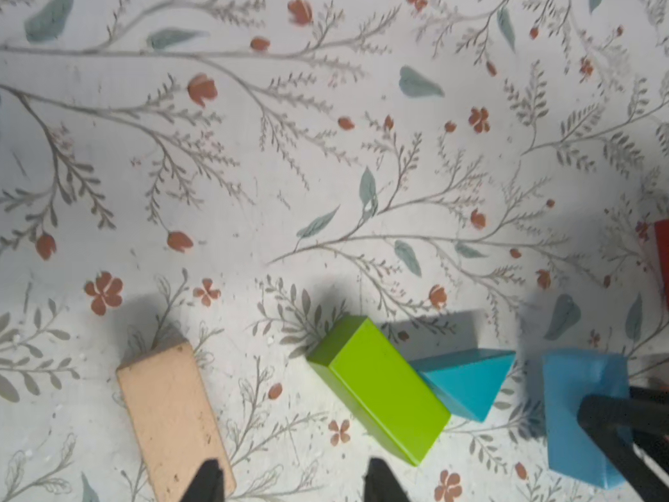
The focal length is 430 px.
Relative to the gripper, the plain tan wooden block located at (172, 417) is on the left.
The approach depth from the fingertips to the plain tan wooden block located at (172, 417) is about 0.056m.
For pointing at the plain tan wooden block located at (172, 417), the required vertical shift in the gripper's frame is down.
